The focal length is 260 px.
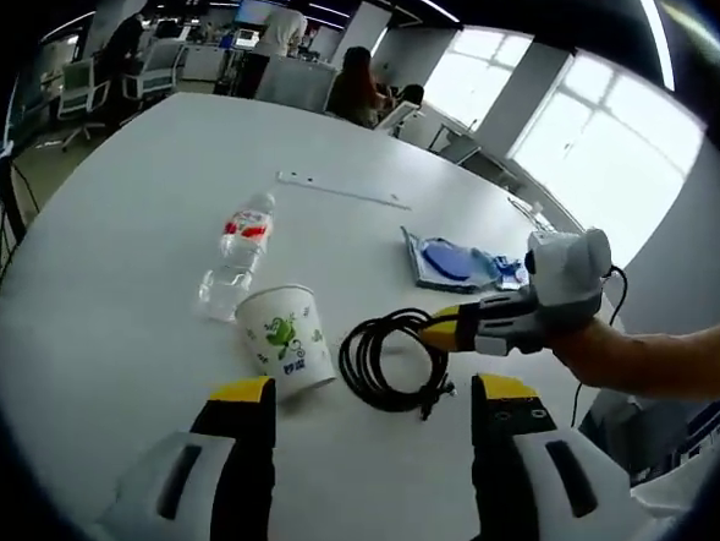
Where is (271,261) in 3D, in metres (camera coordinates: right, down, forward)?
(-0.108, -0.011, 0.304)

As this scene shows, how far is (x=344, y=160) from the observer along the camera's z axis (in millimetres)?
612

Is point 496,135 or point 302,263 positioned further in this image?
point 496,135

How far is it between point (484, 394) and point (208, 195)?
0.410 metres

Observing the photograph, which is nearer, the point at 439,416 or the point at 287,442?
the point at 287,442

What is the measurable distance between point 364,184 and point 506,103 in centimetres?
305.7

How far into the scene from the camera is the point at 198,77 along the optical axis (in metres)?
2.969

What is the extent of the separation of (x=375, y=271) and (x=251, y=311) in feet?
0.692

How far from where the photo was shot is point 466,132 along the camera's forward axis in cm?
288.2

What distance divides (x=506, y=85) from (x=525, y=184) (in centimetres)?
142.7

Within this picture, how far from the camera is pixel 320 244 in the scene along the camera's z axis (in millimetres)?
362

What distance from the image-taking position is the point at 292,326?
7.54 inches

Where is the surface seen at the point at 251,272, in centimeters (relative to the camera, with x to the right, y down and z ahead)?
(-10.2, 0.2, 22.8)

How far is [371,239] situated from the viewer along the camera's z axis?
41.9 cm

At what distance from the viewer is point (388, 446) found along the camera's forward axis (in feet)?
0.663

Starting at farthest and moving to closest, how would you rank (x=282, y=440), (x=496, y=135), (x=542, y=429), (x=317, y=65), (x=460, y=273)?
(x=496, y=135), (x=317, y=65), (x=460, y=273), (x=282, y=440), (x=542, y=429)

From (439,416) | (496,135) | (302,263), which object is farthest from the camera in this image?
(496,135)

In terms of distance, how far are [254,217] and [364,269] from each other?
16.8 centimetres

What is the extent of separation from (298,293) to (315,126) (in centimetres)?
72.7

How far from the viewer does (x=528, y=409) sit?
71 millimetres

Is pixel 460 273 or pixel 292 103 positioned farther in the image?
pixel 292 103

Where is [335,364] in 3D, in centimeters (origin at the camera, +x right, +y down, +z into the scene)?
(-2.5, 9.4, 24.7)

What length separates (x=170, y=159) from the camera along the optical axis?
0.351 metres
